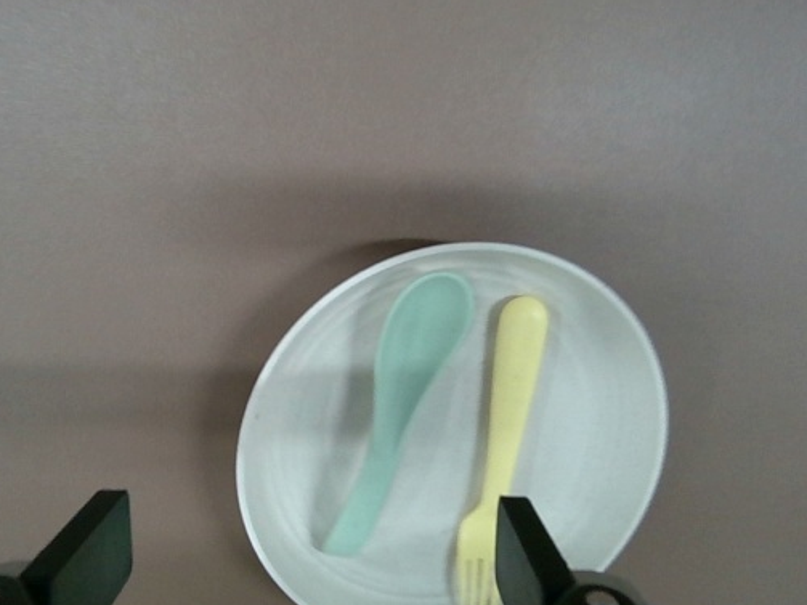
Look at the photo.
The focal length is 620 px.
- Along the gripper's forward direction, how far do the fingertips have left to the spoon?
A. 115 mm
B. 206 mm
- A. 115 mm
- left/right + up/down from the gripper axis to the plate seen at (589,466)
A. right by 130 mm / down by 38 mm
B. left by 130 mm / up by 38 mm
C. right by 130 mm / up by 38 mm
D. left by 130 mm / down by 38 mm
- A. right by 130 mm / down by 38 mm
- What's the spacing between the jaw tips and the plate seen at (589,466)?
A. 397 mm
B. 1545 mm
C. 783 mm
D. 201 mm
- D. 201 mm
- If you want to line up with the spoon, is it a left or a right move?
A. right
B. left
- A. right
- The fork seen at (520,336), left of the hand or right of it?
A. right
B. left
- A. right
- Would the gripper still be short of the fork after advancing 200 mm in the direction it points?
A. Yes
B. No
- B. No
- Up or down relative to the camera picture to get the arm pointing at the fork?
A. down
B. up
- B. up
